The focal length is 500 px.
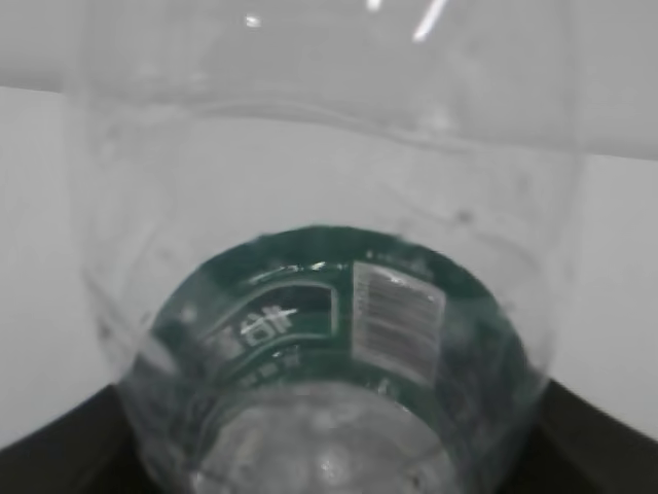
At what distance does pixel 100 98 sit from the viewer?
347 mm

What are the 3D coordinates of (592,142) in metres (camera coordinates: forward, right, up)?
(0.358, 0.184, 0.060)

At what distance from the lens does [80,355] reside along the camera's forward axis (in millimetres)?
174

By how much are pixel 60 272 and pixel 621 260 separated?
248 millimetres

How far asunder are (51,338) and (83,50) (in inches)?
9.92

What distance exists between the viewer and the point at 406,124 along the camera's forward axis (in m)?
0.360

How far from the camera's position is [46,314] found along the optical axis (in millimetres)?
188

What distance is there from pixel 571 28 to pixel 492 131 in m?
0.078

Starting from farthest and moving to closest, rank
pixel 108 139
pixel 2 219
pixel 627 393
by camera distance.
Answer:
1. pixel 108 139
2. pixel 2 219
3. pixel 627 393

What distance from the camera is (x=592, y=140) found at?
1.172 ft

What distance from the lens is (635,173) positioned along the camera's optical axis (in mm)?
313

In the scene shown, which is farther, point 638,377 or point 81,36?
point 81,36

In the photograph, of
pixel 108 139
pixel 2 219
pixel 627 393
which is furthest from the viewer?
pixel 108 139

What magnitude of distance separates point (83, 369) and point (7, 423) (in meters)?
0.025

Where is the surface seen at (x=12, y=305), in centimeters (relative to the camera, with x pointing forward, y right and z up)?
(19.1, -11.9, -2.9)

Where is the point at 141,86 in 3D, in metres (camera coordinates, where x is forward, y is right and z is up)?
(0.352, -0.132, 0.098)

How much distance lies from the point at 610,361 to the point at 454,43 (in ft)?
0.744

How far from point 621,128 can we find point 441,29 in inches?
5.61

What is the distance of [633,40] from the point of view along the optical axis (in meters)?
0.317

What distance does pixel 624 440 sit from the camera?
6.9 centimetres

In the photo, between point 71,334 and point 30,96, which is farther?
point 30,96

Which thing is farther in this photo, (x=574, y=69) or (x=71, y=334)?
(x=574, y=69)

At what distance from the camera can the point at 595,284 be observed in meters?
0.222
